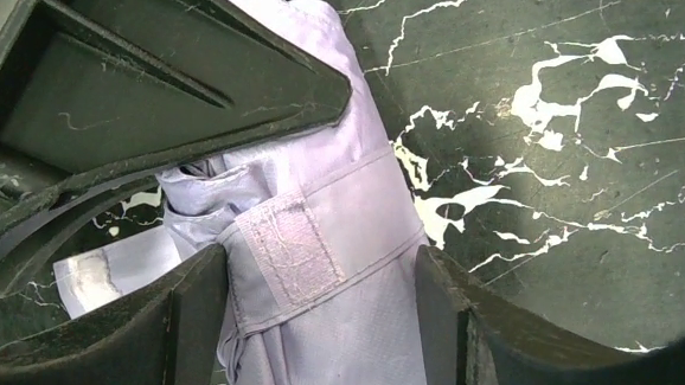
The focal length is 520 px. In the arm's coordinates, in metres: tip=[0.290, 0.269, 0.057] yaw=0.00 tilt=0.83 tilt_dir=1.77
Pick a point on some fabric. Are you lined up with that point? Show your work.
Fabric: at (299, 200)
Spot straight below the gripper: (319, 255)
Gap right in the image ≈ -0.005 m
Gap up in the image ≈ 0.017 m
Image right, in the arm's axes = (cos(yaw), sin(yaw)) = (cos(0.00), sin(0.00)) = (1.000, 0.000)
Image up, in the arm's axes = (-sin(yaw), cos(yaw)) = (0.000, 1.000)
Move = gap right · image right + gap up · image up = -0.005 · (1.000, 0.000) + 0.017 · (0.000, 1.000) = (-0.005, 0.017) m
Target = tip + move = (0.290, 0.269) + (-0.005, 0.017) = (0.285, 0.286) m
Length of the move = √((-0.005)² + 0.017²) = 0.018 m
Lined up (within 0.02 m)? 0.018 < 0.02, so yes
